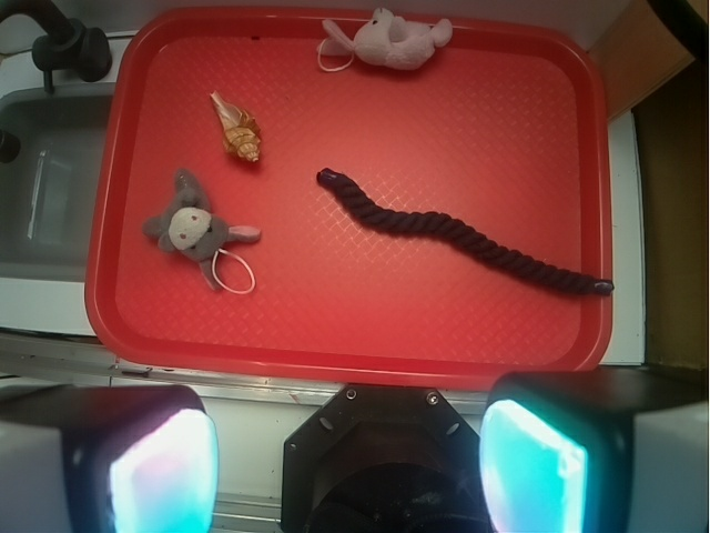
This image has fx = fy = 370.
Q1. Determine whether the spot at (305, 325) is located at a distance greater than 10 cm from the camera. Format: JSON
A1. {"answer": true}

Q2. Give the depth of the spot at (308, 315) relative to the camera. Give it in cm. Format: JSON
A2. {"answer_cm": 28.9}

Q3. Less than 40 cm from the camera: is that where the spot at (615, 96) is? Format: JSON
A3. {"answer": true}

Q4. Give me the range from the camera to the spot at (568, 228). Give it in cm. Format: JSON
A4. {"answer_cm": 28.6}

